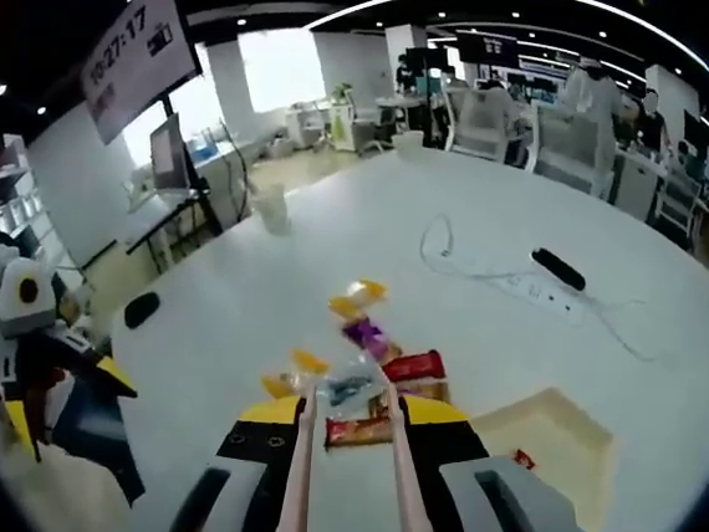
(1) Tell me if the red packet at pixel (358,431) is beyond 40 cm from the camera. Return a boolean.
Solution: false
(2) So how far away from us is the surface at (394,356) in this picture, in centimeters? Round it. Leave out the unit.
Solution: 29
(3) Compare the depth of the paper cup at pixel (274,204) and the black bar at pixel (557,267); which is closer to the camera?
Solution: black bar
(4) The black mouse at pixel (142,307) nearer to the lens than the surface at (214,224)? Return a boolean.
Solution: true
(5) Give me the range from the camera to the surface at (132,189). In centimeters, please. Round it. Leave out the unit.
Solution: 162
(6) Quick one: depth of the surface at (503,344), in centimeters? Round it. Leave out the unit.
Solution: 29
